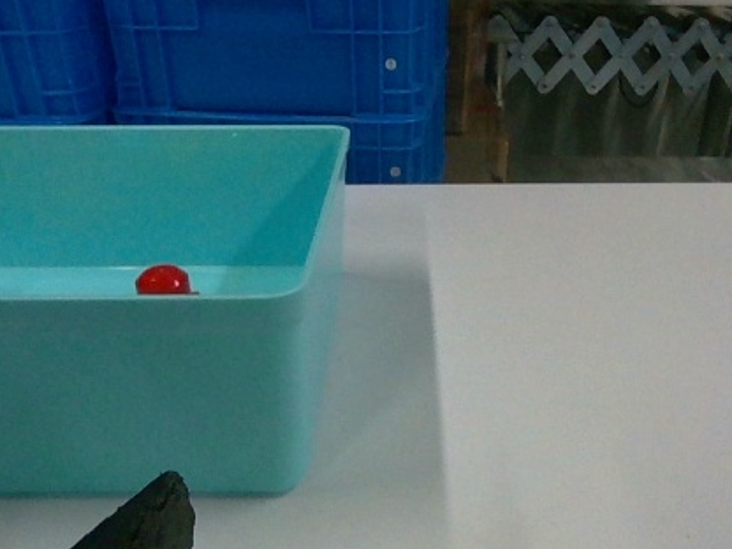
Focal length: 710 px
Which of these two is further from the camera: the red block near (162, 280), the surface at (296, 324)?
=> the red block near (162, 280)
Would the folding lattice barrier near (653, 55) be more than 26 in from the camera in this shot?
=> yes
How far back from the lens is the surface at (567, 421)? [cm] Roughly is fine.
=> 35 cm
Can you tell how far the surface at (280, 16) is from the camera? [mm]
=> 654 mm
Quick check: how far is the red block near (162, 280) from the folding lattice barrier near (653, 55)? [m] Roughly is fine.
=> 1.49 m
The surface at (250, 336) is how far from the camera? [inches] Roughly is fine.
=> 10 in
